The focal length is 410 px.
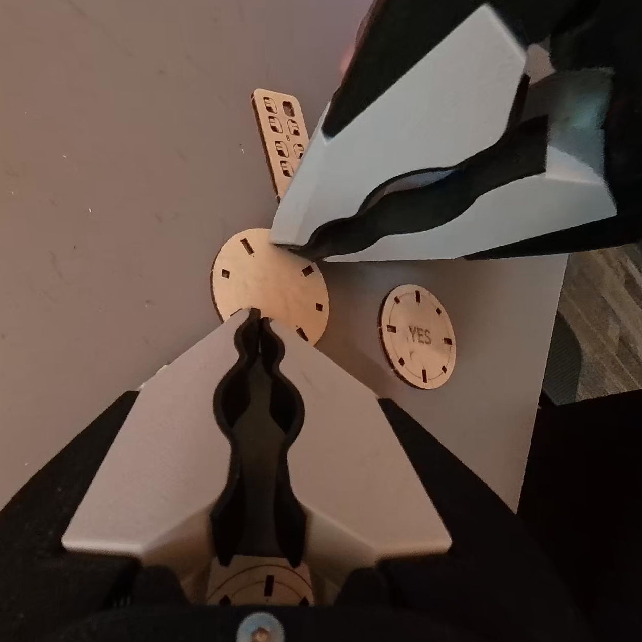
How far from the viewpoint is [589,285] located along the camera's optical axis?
7.607 ft

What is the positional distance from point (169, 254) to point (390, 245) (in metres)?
0.07

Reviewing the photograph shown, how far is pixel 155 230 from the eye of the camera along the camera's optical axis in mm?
140

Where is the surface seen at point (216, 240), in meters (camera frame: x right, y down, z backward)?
(-0.041, -0.030, -0.154)

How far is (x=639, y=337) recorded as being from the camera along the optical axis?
2.57 metres

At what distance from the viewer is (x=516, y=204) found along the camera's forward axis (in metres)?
0.11

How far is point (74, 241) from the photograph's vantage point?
0.398 feet

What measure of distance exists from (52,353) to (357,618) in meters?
0.11

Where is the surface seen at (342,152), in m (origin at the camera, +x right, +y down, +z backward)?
(0.004, -0.041, -0.107)

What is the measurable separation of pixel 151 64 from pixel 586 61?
5.65 inches

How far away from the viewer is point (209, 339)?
11.0 centimetres

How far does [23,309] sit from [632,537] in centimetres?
25.8

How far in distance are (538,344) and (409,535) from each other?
0.25 meters

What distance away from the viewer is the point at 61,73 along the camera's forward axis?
134mm

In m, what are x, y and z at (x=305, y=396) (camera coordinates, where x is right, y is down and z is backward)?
(-0.005, 0.018, -0.095)

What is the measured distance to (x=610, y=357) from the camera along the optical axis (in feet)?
7.41

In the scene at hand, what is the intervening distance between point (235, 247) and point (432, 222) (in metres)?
0.07

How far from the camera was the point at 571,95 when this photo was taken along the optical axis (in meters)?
0.11
